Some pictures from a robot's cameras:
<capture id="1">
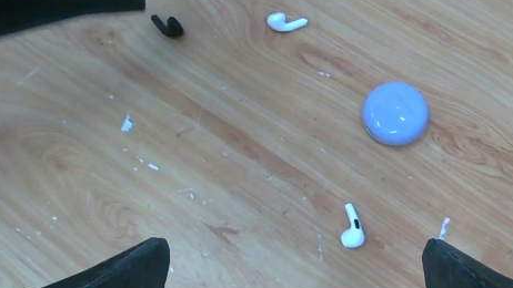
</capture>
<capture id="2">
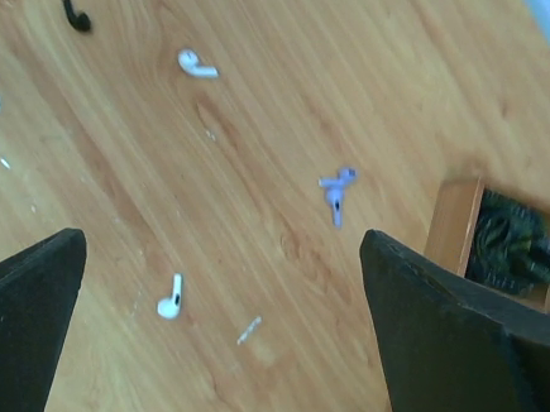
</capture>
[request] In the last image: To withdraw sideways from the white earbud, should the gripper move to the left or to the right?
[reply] right
